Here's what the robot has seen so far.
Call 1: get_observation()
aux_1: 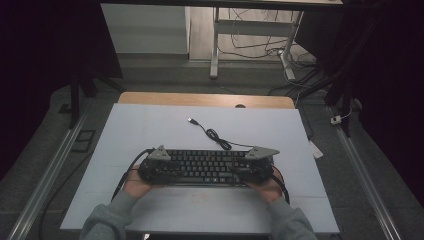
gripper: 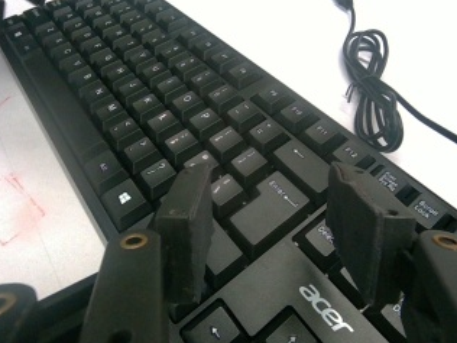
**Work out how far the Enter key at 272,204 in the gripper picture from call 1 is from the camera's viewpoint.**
About 5.4 in.

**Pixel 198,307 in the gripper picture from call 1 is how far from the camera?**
About 4.7 in.

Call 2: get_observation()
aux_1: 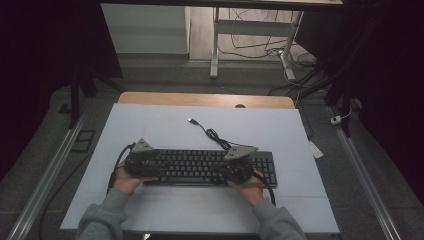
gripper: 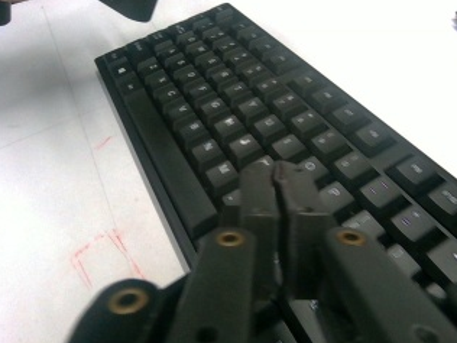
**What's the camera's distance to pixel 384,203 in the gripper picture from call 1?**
About 2.9 in.

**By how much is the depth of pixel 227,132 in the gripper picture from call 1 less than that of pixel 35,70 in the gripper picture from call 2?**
4.8 in.

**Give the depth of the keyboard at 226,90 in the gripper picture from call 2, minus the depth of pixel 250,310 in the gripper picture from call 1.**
3.3 in.

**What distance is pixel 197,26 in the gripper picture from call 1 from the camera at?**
About 9.2 in.

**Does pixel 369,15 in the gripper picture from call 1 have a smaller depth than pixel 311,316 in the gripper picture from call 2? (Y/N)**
N.

